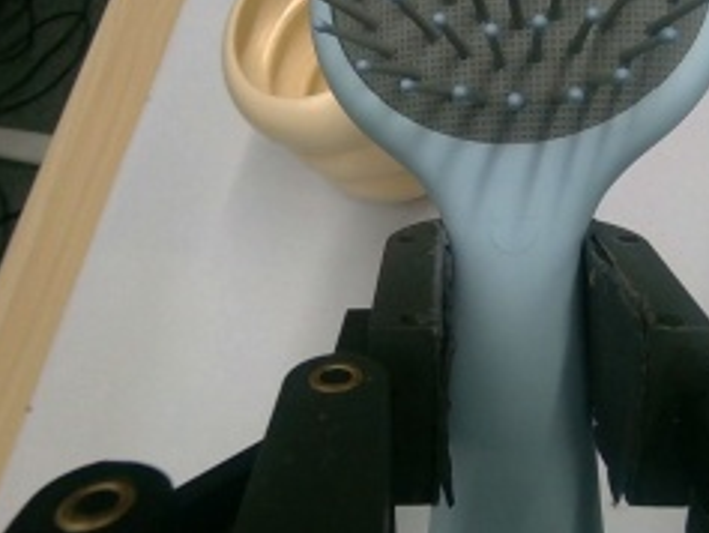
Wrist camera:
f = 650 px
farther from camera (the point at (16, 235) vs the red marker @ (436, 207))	red marker not found
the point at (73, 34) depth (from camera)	64 inches
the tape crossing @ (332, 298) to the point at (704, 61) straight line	no tape crossing in view
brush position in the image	(525, 100)
